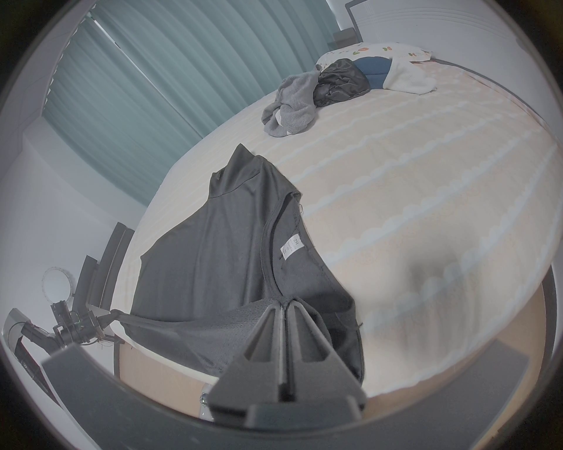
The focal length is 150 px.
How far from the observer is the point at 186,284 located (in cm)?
25.4

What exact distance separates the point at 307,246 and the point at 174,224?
46.7cm

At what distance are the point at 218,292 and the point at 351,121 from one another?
1.353 ft

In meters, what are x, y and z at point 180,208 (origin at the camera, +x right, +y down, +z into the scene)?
(-0.364, -0.061, 0.488)

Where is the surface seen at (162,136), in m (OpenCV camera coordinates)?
(-1.338, -1.008, 1.286)

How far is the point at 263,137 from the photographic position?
429mm

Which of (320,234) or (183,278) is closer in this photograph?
(320,234)

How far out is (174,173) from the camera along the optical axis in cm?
100.6

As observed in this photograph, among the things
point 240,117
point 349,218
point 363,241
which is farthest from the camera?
point 240,117

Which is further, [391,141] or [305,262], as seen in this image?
[391,141]

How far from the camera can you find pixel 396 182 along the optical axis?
0.538 ft

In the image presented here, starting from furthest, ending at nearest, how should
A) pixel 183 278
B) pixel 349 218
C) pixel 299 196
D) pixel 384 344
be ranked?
pixel 183 278 → pixel 299 196 → pixel 349 218 → pixel 384 344

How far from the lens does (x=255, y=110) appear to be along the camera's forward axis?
2.521ft

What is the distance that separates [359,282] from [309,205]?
0.122 meters

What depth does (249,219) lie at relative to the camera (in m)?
0.250

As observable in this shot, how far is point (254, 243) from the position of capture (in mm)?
217

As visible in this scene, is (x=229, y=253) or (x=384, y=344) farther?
(x=229, y=253)

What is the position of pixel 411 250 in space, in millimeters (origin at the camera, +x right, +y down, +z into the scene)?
(131, 25, 122)

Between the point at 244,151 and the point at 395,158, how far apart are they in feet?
1.073

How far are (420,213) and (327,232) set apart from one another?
113mm

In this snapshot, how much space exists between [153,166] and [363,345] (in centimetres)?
242.7

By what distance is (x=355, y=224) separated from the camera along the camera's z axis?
0.168 m

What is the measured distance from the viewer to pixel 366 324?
113 mm
